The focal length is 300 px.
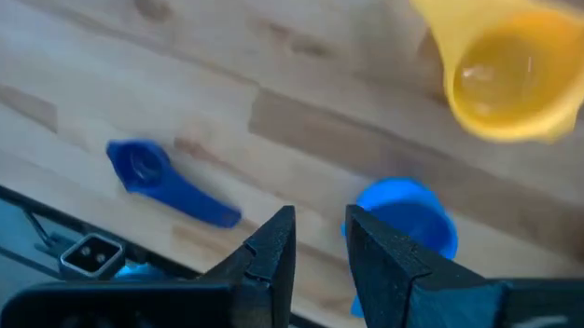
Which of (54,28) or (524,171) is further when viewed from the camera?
(54,28)

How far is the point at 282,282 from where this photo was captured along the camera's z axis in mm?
66

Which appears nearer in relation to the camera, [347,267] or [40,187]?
[347,267]

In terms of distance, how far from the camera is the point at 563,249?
0.240 metres

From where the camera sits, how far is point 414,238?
222 mm

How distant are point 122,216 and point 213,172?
0.133 metres

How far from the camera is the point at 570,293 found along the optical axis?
3.4 centimetres

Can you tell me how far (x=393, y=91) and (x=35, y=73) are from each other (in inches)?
12.79

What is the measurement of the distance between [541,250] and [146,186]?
1.141 ft

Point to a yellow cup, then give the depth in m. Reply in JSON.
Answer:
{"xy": [505, 76], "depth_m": 0.190}

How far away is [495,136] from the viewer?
181mm

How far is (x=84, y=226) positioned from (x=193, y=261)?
137 mm

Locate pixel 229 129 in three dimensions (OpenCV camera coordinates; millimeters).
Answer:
(-55, -30, 263)

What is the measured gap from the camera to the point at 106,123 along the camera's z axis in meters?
0.289

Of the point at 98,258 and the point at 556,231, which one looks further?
the point at 98,258

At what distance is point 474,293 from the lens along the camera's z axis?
0.042m

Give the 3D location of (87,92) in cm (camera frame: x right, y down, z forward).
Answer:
(-19.1, -6.6, 28.0)

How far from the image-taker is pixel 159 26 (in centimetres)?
24.1
